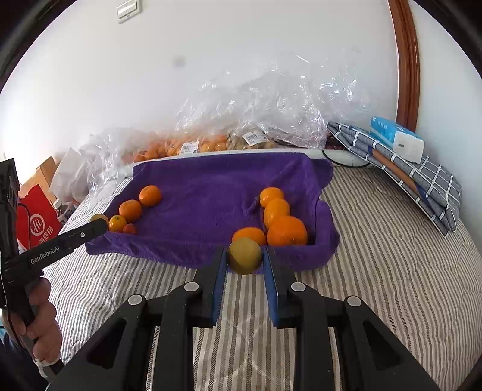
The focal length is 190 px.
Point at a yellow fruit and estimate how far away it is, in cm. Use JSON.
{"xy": [245, 255], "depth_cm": 11.6}
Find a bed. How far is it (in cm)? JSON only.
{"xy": [377, 256], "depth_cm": 17.7}
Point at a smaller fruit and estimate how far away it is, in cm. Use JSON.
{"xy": [130, 229], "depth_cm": 23.3}
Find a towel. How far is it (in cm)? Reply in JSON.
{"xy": [211, 180], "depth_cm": 32.5}
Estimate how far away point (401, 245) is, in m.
0.178
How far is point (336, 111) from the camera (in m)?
0.273
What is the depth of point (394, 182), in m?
0.281
